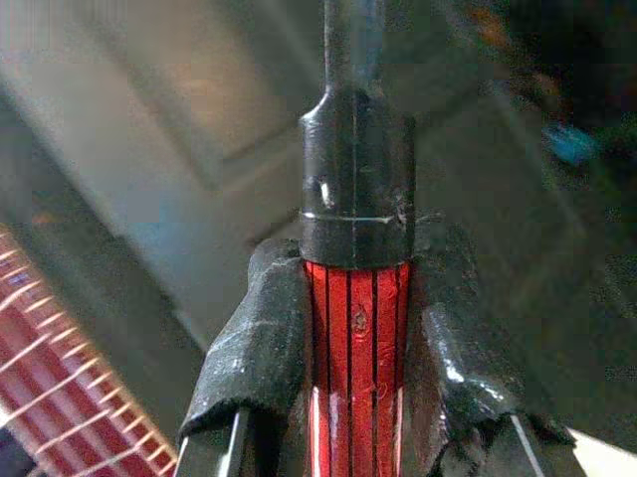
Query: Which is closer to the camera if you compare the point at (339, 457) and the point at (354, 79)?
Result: point at (354, 79)
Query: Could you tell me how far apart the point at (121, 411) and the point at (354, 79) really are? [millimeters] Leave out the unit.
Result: 457
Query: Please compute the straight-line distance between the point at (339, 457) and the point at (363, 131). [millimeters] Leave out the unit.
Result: 70
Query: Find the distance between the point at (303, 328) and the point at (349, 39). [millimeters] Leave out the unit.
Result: 47
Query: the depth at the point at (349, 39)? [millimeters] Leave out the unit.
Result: 64
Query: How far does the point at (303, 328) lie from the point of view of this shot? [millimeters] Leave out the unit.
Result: 68
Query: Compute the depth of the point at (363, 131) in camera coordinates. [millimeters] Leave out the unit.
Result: 66
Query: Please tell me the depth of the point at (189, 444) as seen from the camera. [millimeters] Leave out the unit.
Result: 55
